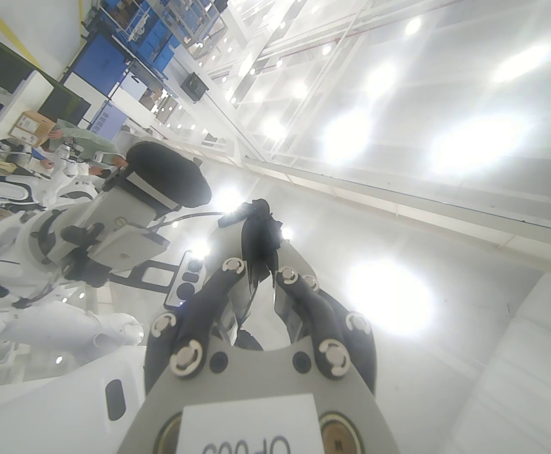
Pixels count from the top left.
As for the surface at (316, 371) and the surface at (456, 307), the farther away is the surface at (456, 307).
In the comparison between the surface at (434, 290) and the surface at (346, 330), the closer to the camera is the surface at (346, 330).
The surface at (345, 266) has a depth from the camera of 360 cm.
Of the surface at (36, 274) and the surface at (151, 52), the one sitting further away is the surface at (151, 52).
